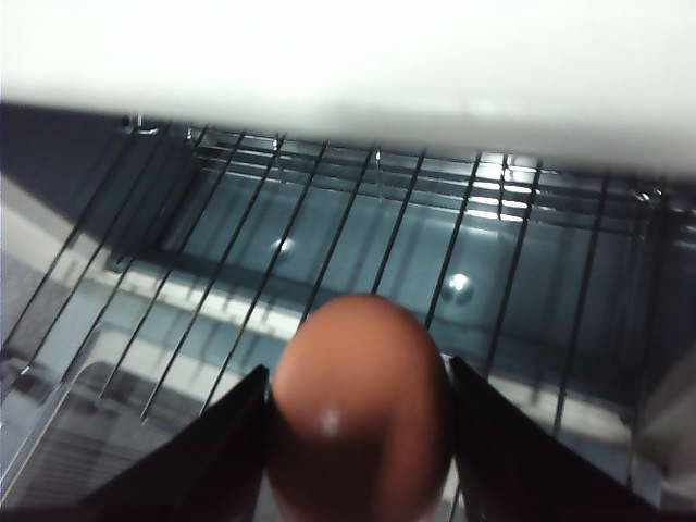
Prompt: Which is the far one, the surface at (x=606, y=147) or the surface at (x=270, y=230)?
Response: I think the surface at (x=270, y=230).

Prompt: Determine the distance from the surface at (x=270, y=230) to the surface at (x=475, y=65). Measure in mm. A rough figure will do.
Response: They're about 232 mm apart.

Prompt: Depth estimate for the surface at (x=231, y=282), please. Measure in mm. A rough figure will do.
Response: It's about 259 mm away.

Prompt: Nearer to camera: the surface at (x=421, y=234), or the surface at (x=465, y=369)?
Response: It looks like the surface at (x=465, y=369) is nearer.

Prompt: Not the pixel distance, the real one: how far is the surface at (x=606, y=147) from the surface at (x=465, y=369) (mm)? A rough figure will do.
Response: It comes to 64 mm.

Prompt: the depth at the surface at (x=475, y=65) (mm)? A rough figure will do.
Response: Maybe 65 mm.

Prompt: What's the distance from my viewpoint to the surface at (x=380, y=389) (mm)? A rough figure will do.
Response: Approximately 96 mm.

